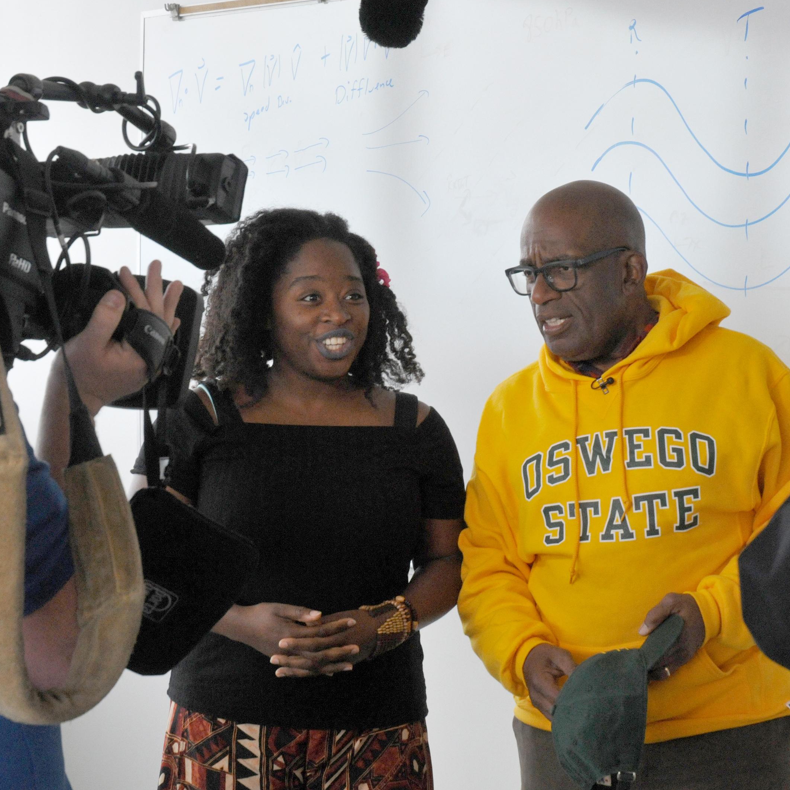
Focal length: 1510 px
**Which sits closer to the camera, the camera strap @ (x=0, y=519) or the black eyeglasses @ (x=554, y=272), in this frame?**
camera strap

**please estimate depth for the yellow hooded sweatshirt @ (x=635, y=508)
Answer in m. Leave out the unit.**
1.86

**which of the point at (x=264, y=526) and the point at (x=298, y=131) does the camera see from farther away**
point at (x=298, y=131)

**The point at (x=335, y=394) — depth? Answer in m. Leave out the unit.**
2.07

**Tell me the distance between the yellow hooded sweatshirt @ (x=635, y=508) and the black eyeglasses @ (x=554, y=272). Answer in m. Leave out the unit.**
0.33

**How far is the point at (x=543, y=496) from me, looking through this camera? Answer in m. Leave out the unit.**
1.91

**Length of the straight line joining the point at (x=335, y=394) and the camera strap @ (x=0, y=519)? Answer in m. Leave out the unit.**
0.89

